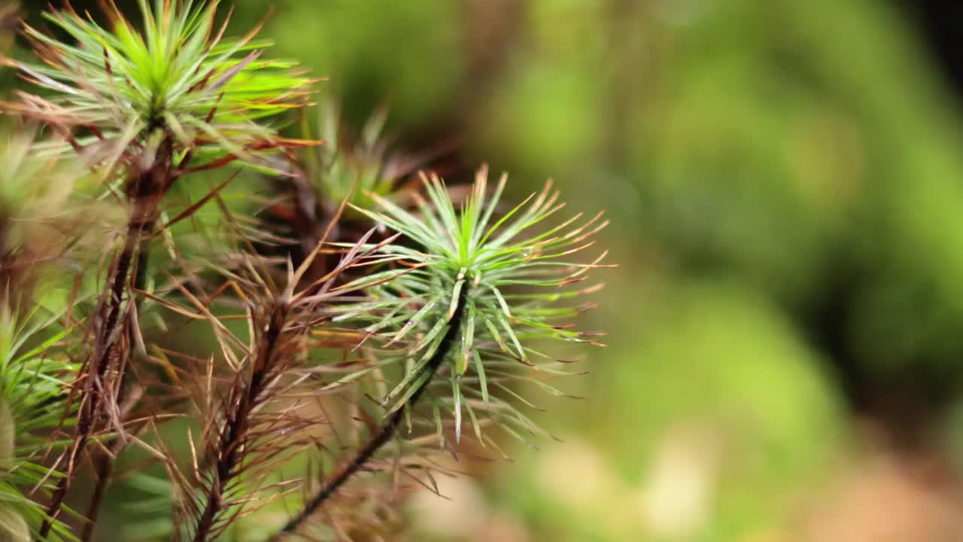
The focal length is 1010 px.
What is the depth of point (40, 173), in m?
0.09
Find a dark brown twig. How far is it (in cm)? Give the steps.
Pixel: (384, 428)
Endpoints: (277, 540), (467, 287)
Size in pixels = √((467 - 277)² + (540 - 287)²) = 316 px
Actual size ≈ 2.9 cm
Depth = focal length × actual size / size in pixels = 1010 × 2.9 / 316 = 9.3 cm
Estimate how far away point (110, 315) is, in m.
0.09
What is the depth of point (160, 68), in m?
0.08
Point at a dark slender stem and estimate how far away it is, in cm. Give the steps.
Pixel: (110, 326)
Endpoints: (44, 537), (162, 141)
Size in pixels = √((162 - 44)² + (537 - 141)²) = 413 px
Actual size ≈ 3.5 cm
Depth = focal length × actual size / size in pixels = 1010 × 3.5 / 413 = 8.6 cm
